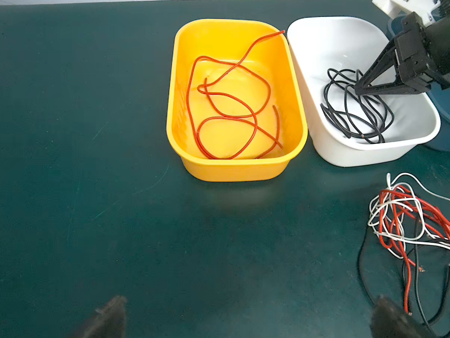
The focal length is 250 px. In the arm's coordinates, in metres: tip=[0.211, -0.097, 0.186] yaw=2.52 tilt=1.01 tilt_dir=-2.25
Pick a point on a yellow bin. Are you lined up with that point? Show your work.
Yellow bin: pixel (219, 39)
Going straight down, the gripper lands at: (229, 325)
Error right in the picture ≈ -0.026 m
Error up in the picture ≈ 0.371 m
Picture right, in the arm's axes = (cos(yaw), sin(yaw)) = (cos(2.52), sin(2.52)) = (-0.813, 0.582)
Picture up, in the arm's axes = (-sin(yaw), cos(yaw)) = (-0.582, -0.813)
Move = error right × picture right + error up × picture up = -0.026 × (-0.813, 0.582) + 0.371 × (-0.582, -0.813) = (-0.195, -0.317) m
New position = tip + move = (0.211, -0.097) + (-0.195, -0.317) = (0.016, -0.414) m
Length of the move = √((-0.195)² + (-0.317)²) = 0.372 m
Lined up (within 0.02 m)? 0.372 ≥ 0.02, so no
